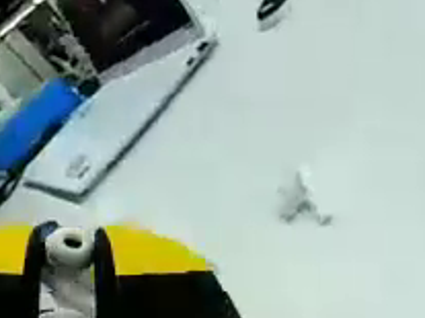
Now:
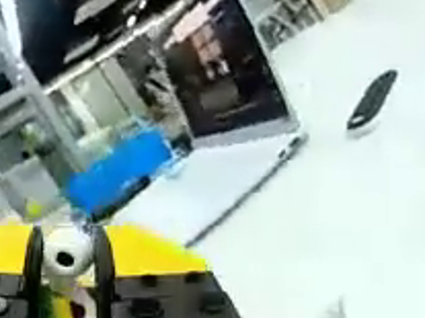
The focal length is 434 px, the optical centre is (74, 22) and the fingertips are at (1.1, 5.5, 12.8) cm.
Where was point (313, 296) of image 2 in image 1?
[259, 183]
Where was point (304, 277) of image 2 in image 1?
[244, 169]
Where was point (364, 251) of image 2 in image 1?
[308, 123]
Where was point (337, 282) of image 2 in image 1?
[283, 157]
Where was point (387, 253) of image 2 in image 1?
[337, 118]
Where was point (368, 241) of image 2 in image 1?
[310, 112]
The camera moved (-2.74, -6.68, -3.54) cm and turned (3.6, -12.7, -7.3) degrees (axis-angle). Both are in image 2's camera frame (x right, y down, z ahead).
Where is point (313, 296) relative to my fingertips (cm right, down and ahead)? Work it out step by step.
Match in image 1: (259, 183)
Lens distortion: too large to triangulate
Estimated depth ≈ 21.4 cm
Right of the camera ≈ 16.0 cm
Down from the camera ≈ 18.3 cm
Offset = (right, down, depth) - fingertips = (16.0, 18.3, 21.4) - (1.1, 5.5, 12.8) = (14.9, 12.8, 8.6) cm
If I closed now, would that point be between the fingertips? no
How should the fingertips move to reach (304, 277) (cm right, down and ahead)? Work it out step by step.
Match in image 1: (244, 169)
Lens distortion: too large to triangulate
Estimated depth ≈ 24.2 cm
Right of the camera ≈ 16.8 cm
Down from the camera ≈ 18.6 cm
Offset = (right, down, depth) - fingertips = (16.8, 18.6, 24.2) - (1.1, 5.5, 12.8) = (15.7, 13.1, 11.4) cm
If I closed now, would that point be between the fingertips? no
